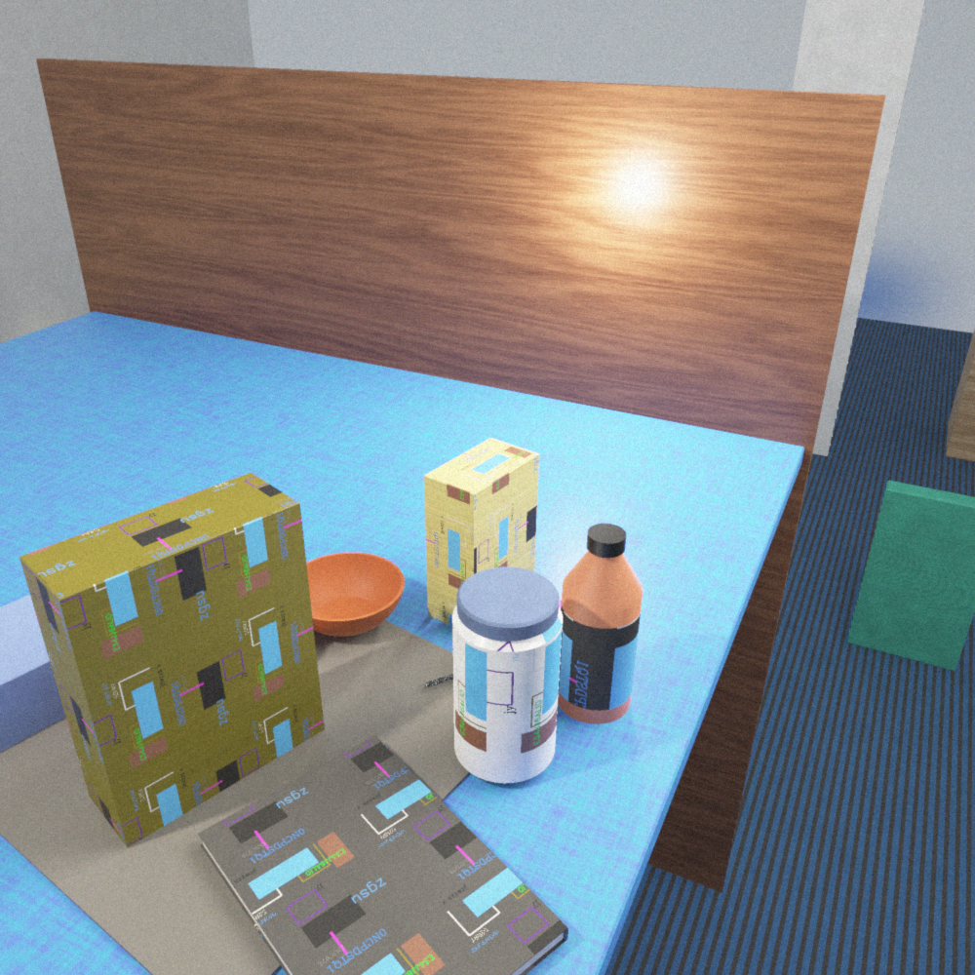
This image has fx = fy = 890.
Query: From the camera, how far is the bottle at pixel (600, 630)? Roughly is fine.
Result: That's 69 cm.
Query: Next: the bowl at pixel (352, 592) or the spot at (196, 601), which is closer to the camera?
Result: The spot at (196, 601), it seems.
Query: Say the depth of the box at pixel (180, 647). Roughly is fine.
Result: Looks like 59 cm.
